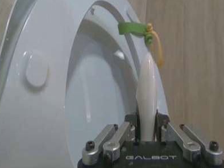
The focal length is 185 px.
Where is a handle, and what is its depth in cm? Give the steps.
Position in the image: (147, 94)
Edges: (136, 97), (157, 97)
Span in pixels = 157 - 136 = 21 px
True span ~ 2.1 cm
Depth = focal length * true span / span in pixels = 185 * 2.1 / 21 = 18.5 cm
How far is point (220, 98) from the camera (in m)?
0.720
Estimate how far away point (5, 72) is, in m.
0.248
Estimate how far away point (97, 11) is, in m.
0.471
